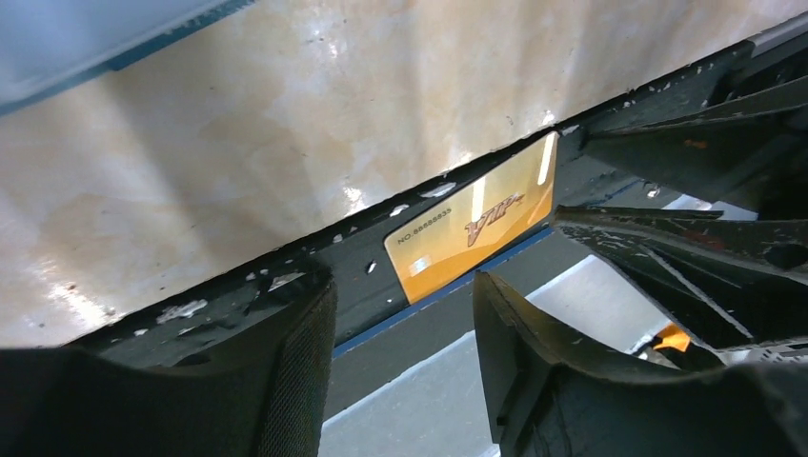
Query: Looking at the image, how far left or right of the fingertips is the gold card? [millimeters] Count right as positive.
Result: 15
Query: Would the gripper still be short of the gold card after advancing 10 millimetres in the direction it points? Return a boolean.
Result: true
